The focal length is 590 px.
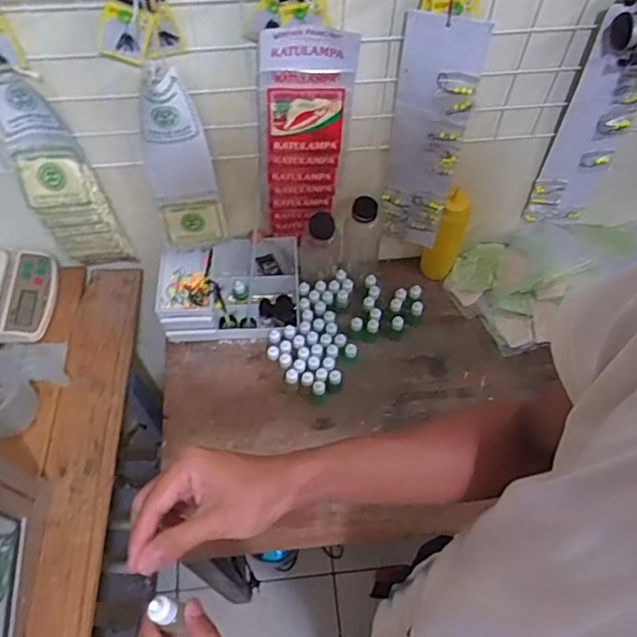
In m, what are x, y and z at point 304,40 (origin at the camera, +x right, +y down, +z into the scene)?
(-0.017, -0.320, 0.682)

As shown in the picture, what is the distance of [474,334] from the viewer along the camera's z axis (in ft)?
3.319

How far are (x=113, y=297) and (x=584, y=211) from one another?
0.793 metres

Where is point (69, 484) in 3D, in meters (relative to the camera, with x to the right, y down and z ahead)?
(-0.341, 0.227, 0.813)

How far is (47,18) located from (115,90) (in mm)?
110

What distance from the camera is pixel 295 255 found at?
1.029m

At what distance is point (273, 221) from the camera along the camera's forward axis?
3.118 ft

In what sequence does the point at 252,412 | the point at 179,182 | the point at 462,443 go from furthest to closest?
the point at 252,412, the point at 179,182, the point at 462,443

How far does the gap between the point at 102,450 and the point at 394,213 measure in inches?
22.19

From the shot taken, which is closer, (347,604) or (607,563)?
(607,563)

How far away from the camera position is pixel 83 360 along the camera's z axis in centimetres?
91.0

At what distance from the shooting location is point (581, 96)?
79.1cm

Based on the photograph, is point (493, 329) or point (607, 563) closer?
point (607, 563)

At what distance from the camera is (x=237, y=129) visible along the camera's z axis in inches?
31.65

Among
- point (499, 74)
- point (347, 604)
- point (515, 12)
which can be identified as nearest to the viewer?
point (515, 12)

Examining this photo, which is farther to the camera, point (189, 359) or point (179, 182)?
point (189, 359)

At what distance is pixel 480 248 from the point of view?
1062mm

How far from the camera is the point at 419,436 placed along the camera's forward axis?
520 mm

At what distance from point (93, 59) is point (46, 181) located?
0.194 m

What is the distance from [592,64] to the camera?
74.0 centimetres

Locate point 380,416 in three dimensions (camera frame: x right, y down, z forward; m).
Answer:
(0.099, 0.157, 0.948)

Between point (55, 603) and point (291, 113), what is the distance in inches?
26.82

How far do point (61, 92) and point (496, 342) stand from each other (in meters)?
0.745
